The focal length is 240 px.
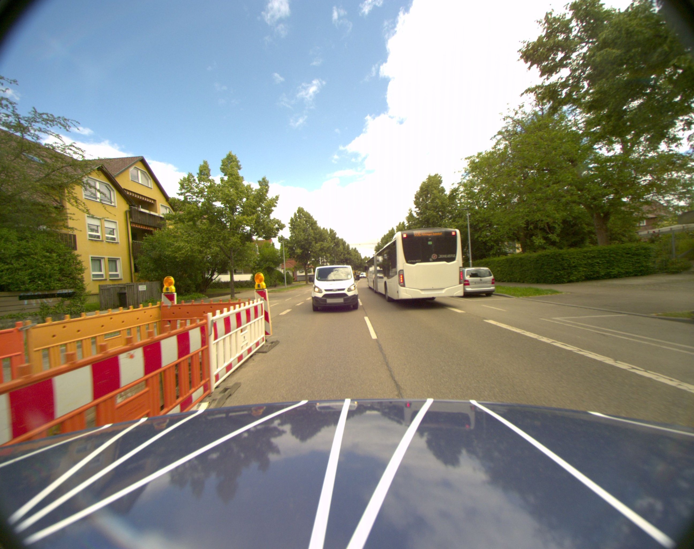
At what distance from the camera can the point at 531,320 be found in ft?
24.3

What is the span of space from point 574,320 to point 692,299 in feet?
17.9

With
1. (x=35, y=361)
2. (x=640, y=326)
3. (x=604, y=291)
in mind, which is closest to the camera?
(x=35, y=361)

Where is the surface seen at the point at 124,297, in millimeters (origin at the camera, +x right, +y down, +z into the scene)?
(-13468, 1233, 14691)

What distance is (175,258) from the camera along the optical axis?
608 inches

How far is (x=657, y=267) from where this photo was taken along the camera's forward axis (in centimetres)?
1711

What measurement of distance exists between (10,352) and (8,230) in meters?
9.65

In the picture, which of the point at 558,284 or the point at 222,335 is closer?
the point at 222,335

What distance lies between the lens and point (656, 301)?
8.52 metres

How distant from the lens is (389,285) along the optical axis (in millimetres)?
11937

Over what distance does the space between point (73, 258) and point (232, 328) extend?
37.4ft

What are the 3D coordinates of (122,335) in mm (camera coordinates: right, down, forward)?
(-4117, 1067, 4445)

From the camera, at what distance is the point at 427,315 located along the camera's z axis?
895cm

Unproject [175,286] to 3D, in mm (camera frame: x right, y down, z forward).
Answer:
(-11969, 642, 16883)

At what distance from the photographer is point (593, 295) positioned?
1070 centimetres

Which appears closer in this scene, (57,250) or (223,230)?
(57,250)

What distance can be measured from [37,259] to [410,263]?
12.9 metres

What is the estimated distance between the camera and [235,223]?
1443cm

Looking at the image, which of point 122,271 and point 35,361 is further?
point 122,271

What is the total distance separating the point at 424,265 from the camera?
27.3 ft

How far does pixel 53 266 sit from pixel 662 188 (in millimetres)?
29471

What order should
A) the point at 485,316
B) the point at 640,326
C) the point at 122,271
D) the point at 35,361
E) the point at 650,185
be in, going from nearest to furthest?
1. the point at 35,361
2. the point at 640,326
3. the point at 485,316
4. the point at 650,185
5. the point at 122,271

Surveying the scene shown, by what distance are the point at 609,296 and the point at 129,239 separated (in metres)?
29.8
